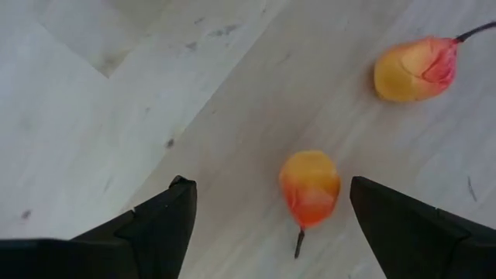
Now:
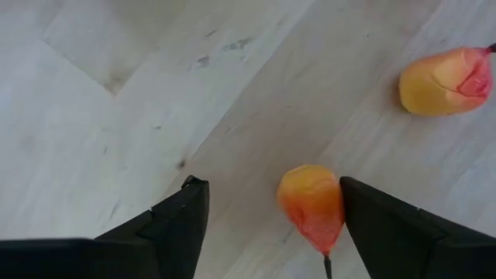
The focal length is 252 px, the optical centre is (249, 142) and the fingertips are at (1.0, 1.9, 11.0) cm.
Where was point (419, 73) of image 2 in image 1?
[391, 61]
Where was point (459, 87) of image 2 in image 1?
[423, 74]
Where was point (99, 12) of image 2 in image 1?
out of view
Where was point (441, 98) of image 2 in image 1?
[409, 85]
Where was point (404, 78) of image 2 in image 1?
[378, 66]
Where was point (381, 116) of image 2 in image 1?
[357, 101]
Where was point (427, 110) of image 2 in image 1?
[398, 96]
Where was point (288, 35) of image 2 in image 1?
[272, 22]
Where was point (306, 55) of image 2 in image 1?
[288, 42]
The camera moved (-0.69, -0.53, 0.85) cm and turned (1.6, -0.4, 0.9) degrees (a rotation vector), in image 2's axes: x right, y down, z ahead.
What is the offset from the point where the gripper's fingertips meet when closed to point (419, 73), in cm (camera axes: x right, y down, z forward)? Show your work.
Same point in image 1: (391, 61)
Lens distortion: small
With the camera's turn undone = (391, 61) rotated by (-1.6, 0.4, -0.9) degrees = (391, 66)
Shift in x = 391 − 419 = -28 px
Pixels from centre = 391 − 249 = 142 px
Depth = (focal length × move right − pixels from centre × move ahead) ÷ shift = (252 × (-0.69) − 142 × 0.85) ÷ (-28) = (-173.88 − 120.7) ÷ (-28) = -294.58 ÷ (-28) = 10.5 cm
Right of the camera = (x − centre x) × depth ÷ focal length = (419 − 249) × 10.5 ÷ 252 = 7.1 cm
Down from the camera = (y − centre y) × depth ÷ focal length = (73 − 142) × 10.5 ÷ 252 = -2.9 cm
From the fingertips = (right, down, depth) − fingertips = (7.1, -2.9, 10.5) − (1.0, 1.9, 11.0) = (6.1, -4.8, -0.5) cm
Between the fingers? no
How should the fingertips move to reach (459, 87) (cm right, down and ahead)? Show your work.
Same point in image 1: (423, 74)
Lens distortion: small
With the camera's turn undone = (423, 74) rotated by (-1.6, 0.4, -0.9) degrees = (423, 78)
Shift in x = 423 − 459 = -36 px
Pixels from centre = 423 − 249 = 174 px
Depth = (focal length × move right − pixels from centre × move ahead) ÷ shift = (252 × (-0.69) − 174 × 0.85) ÷ (-36) = (-173.88 − 147.9) ÷ (-36) = -321.78 ÷ (-36) = 8.9 cm
Right of the camera = (x − centre x) × depth ÷ focal length = (459 − 249) × 8.9 ÷ 252 = 7.4 cm
Down from the camera = (y − centre y) × depth ÷ focal length = (87 − 142) × 8.9 ÷ 252 = -1.9 cm
From the fingertips = (right, down, depth) − fingertips = (7.4, -1.9, 8.9) − (1.0, 1.9, 11.0) = (6.4, -3.8, -2.1) cm
Between the fingers? no
